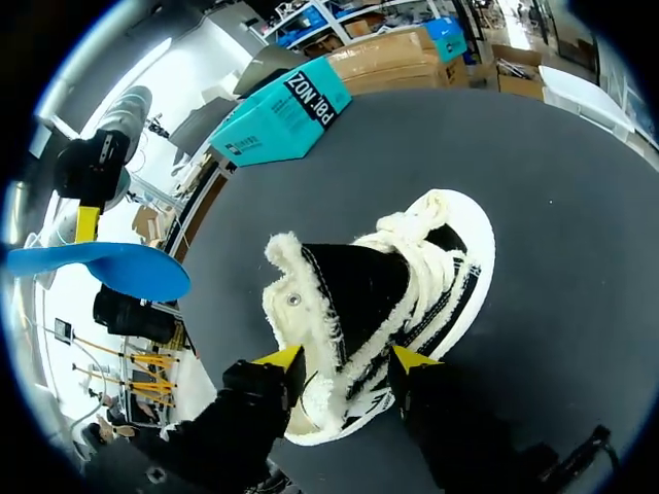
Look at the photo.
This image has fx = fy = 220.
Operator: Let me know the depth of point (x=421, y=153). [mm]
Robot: 252
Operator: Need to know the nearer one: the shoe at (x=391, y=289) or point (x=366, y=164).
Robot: shoe at (x=391, y=289)
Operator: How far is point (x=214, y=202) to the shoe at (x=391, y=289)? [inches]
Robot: 26.5
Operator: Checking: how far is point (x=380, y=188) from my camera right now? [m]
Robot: 0.262
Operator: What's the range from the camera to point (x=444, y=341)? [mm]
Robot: 133
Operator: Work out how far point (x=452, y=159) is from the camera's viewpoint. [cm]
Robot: 22.5
